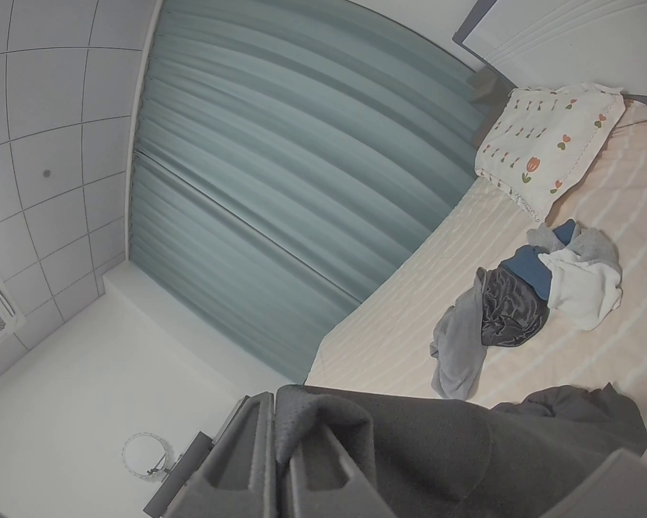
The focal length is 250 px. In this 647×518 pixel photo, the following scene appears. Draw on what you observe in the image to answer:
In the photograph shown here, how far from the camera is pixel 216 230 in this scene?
206.5cm

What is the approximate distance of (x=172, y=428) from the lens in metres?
2.08

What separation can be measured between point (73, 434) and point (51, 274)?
1.77 meters

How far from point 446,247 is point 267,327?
1963 mm

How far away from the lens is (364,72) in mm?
1256

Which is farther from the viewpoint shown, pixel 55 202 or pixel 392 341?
pixel 55 202

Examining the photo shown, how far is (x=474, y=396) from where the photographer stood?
48.3 cm

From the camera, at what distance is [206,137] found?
1.67 metres

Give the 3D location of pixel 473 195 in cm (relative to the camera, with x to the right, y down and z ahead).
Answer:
(69.7, -28.6, 107.5)

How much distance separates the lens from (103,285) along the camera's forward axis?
247.5 cm

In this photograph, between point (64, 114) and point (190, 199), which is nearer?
point (64, 114)

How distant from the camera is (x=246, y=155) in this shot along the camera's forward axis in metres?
1.67

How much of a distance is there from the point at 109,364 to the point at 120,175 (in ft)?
7.28

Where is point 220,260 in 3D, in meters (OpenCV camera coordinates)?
(-0.973, 0.011, 2.230)

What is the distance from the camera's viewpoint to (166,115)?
1.65 meters

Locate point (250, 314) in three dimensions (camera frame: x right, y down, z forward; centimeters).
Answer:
(-75.0, 58.0, 247.6)

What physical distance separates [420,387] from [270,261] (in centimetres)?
161.5

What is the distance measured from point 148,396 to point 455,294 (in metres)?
3.13

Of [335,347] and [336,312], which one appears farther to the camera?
[336,312]

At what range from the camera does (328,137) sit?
1.49 metres

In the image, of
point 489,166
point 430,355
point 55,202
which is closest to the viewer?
point 430,355

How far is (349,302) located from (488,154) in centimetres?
142.7

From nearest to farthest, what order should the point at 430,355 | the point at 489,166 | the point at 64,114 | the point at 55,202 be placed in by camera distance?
1. the point at 430,355
2. the point at 489,166
3. the point at 64,114
4. the point at 55,202
